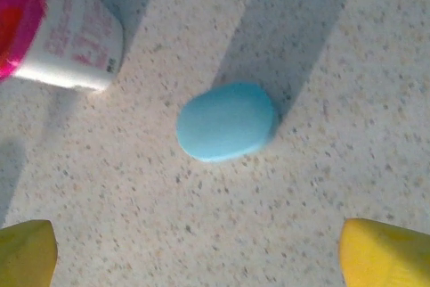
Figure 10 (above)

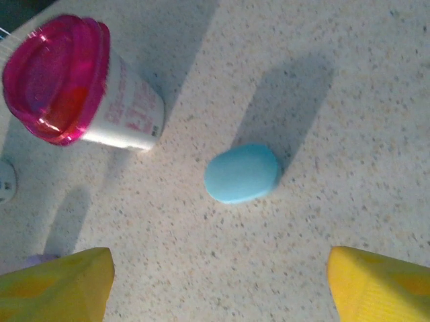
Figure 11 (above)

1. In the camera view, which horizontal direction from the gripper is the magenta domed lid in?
left
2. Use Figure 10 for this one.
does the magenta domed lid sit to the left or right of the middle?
left
